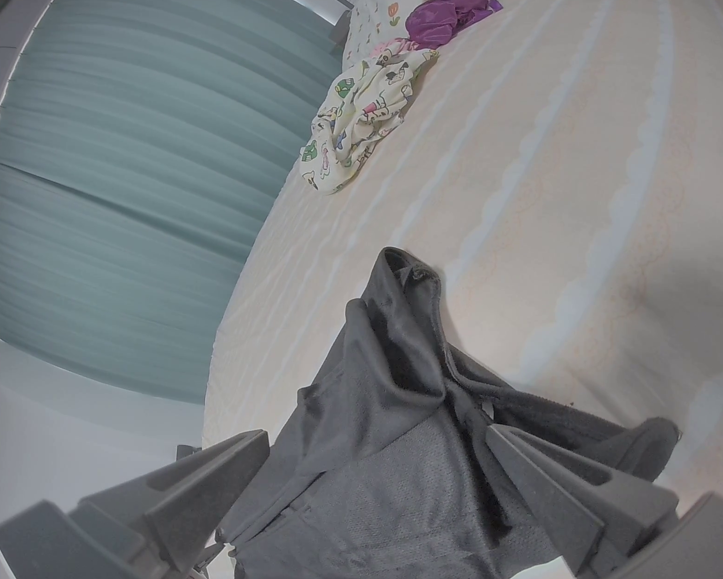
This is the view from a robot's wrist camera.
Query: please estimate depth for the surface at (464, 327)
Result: Approximately 13.4 centimetres.
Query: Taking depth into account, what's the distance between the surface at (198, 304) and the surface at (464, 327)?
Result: Approximately 196.3 centimetres.
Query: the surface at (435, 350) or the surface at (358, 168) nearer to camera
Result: The surface at (435, 350).
